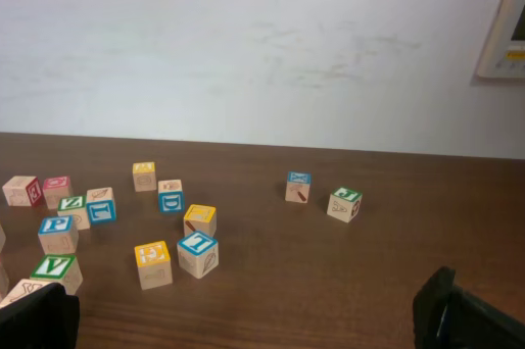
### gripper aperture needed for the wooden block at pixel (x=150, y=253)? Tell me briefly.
The real width of the wooden block at pixel (x=150, y=253) is roughly 3.0 cm.

